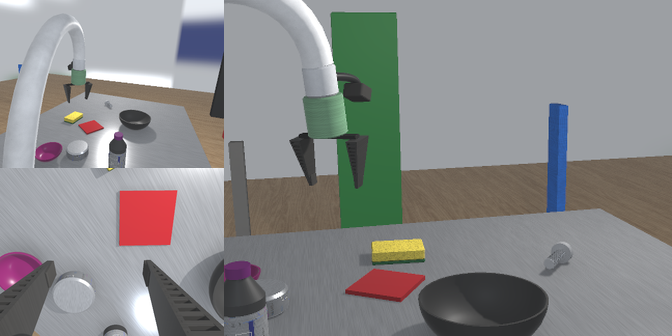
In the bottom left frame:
1. How far does pixel <49, 334> lie from the point of view of this shot? I need it in inches.
About 15.7 inches
2. Is the bowl seen at <16, 268> less than 30 inches out from the lens?
Yes
3. i need the depth for the tile seen at <146, 217>
I need it in inches.
About 11.7 inches
4. What is the true 3D distance from pixel <49, 334> to the bowl seen at <16, 268>? I need it in inches.
About 7.4 inches
